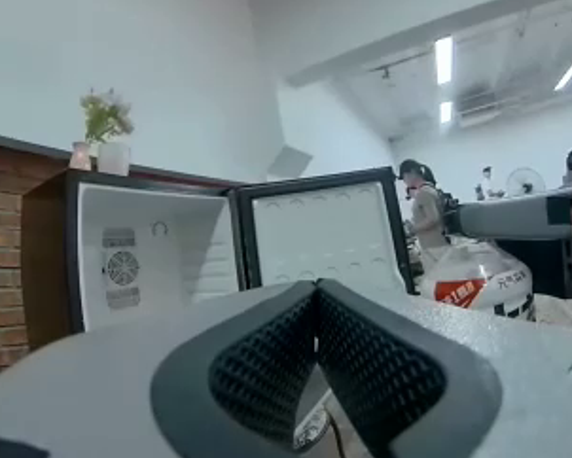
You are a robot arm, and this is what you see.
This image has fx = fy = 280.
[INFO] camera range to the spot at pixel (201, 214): 0.805 m
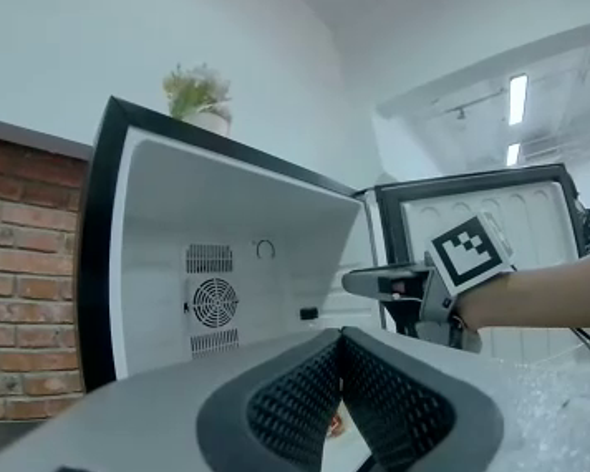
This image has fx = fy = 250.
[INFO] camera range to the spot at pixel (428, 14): 1.166 m
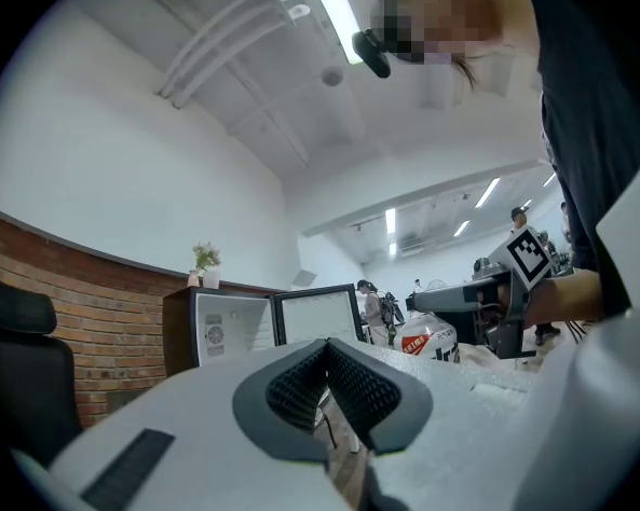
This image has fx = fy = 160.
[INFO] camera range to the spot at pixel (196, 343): 0.429 m
